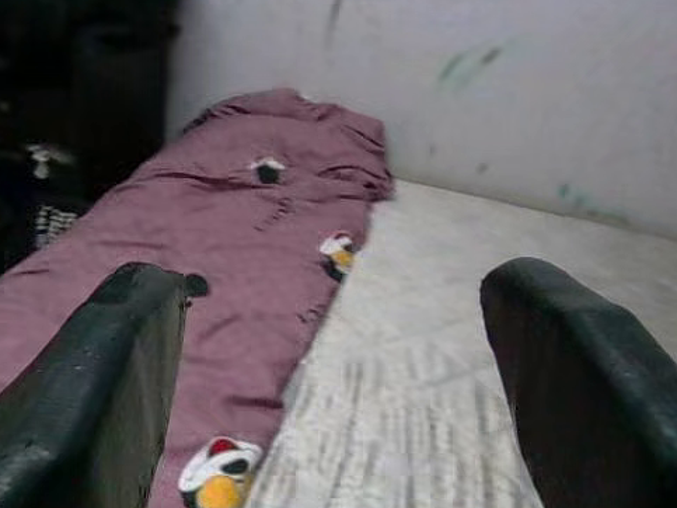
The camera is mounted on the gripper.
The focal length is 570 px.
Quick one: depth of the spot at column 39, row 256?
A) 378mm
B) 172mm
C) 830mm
C) 830mm

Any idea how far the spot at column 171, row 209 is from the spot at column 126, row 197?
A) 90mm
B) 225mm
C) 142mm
A) 90mm

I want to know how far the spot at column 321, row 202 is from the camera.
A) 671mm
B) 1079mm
B) 1079mm

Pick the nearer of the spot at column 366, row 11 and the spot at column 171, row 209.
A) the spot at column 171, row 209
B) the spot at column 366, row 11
A) the spot at column 171, row 209

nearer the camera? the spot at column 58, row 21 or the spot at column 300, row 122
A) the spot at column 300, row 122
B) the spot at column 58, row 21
B) the spot at column 58, row 21

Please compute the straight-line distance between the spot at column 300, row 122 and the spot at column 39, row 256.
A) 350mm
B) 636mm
B) 636mm

